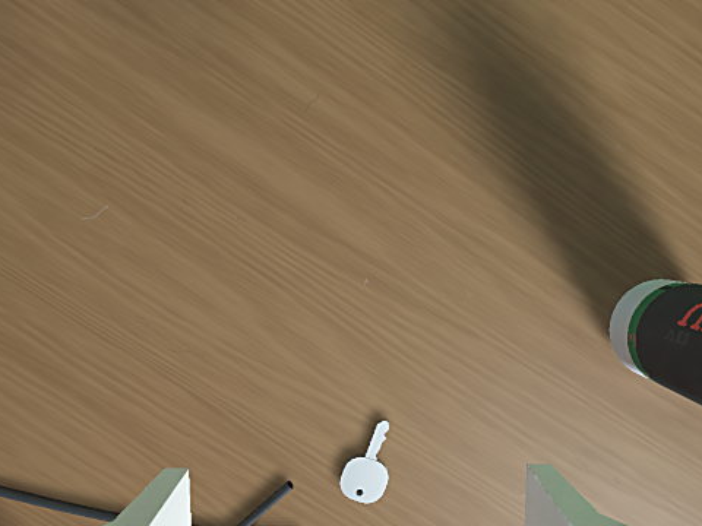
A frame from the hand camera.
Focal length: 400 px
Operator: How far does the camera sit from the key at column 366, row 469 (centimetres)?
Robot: Somewhere near 22.1 centimetres.
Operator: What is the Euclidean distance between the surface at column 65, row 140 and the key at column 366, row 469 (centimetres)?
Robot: Around 23.7 centimetres, point to point.
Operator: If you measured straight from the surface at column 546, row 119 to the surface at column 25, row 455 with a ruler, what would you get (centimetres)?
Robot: That's roughly 33.6 centimetres.
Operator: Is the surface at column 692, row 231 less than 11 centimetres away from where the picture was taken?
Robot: no
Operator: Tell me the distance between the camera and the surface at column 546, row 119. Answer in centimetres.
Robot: 21.0 centimetres.
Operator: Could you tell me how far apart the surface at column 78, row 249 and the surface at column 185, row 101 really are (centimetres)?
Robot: Close to 9.7 centimetres.
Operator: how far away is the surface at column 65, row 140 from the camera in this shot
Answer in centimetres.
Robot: Maybe 21.6 centimetres.
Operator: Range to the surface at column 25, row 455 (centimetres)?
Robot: Close to 22.9 centimetres.
